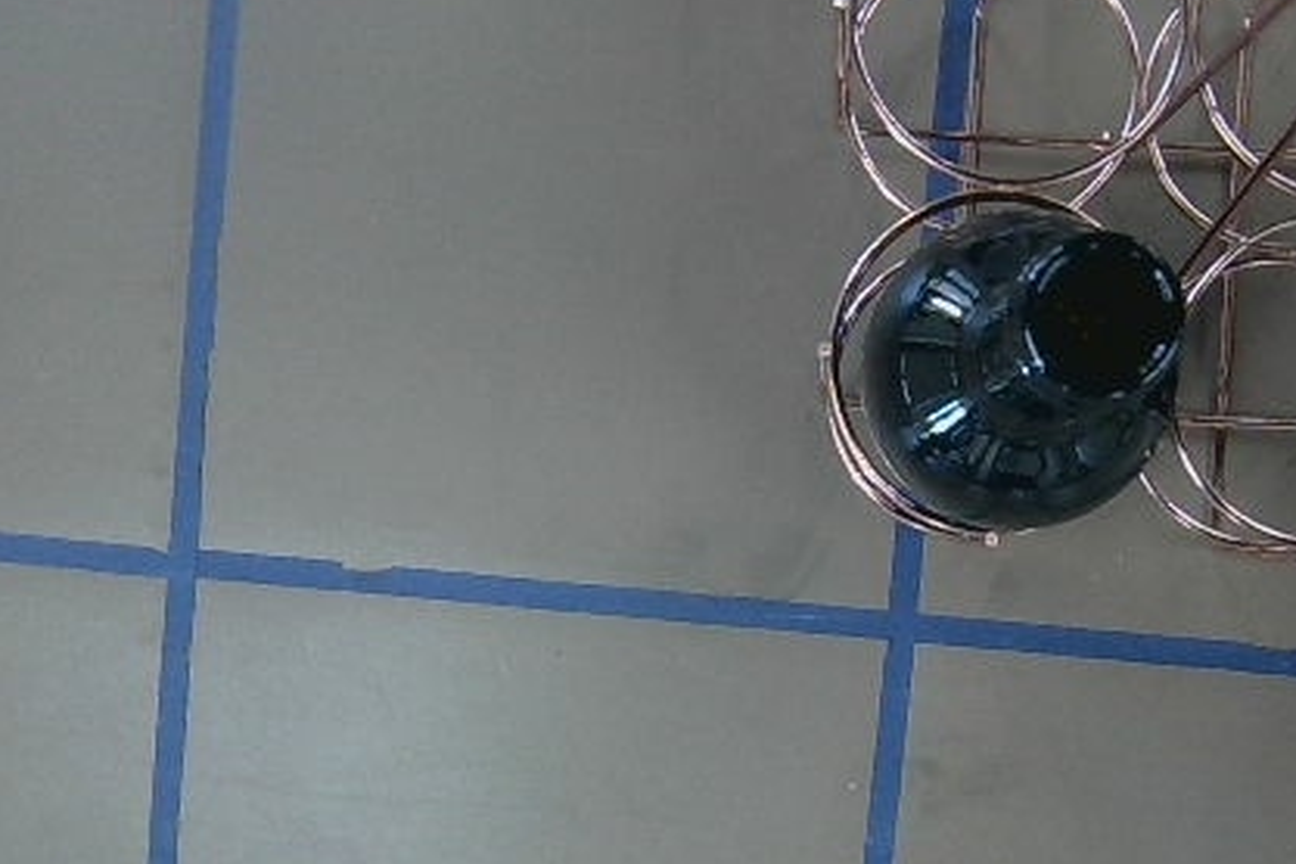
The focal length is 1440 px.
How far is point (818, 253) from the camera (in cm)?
47.7
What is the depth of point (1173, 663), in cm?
48.3
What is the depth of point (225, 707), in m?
0.49
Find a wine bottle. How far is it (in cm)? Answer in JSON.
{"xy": [1024, 337], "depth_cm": 22.8}
